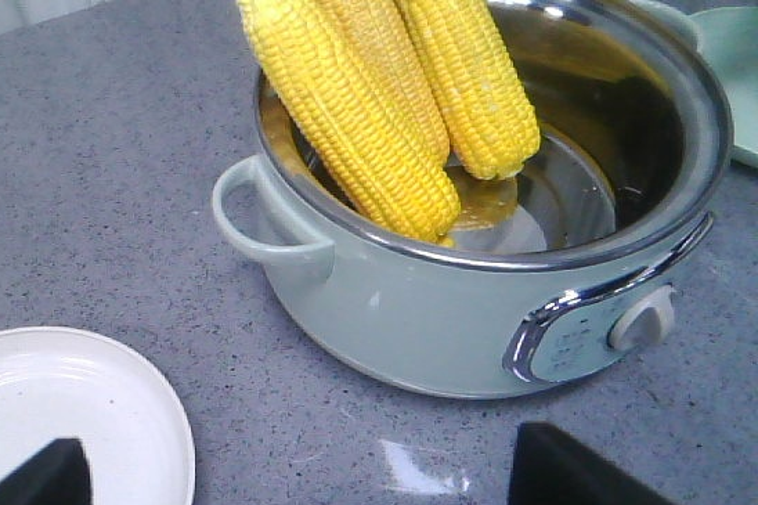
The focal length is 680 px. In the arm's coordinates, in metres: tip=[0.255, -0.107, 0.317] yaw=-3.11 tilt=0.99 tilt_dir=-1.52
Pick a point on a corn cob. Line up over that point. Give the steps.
Corn cob: pixel (372, 24)
Going straight down, the gripper lands: below the image
Error right in the image ≈ 0.039 m
Error up in the image ≈ 0.292 m
Image right, in the arm's axes = (cos(yaw), sin(yaw)) = (cos(-3.11), sin(-3.11)) = (-1.000, -0.032)
Image up, in the arm's axes = (-sin(yaw), cos(yaw)) = (0.032, -1.000)
Move = error right * image right + error up * image up = 0.039 * (-1.000, -0.032) + 0.292 * (0.032, -1.000) = (-0.030, -0.293) m
Target = tip + move = (0.255, -0.107) + (-0.030, -0.293) = (0.225, -0.400) m
Distance to move = sqrt((-0.030)^2 + (-0.293)^2) = 0.295 m
Lined up to begin with (within 0.02 m)? 0.295 >= 0.02, so no
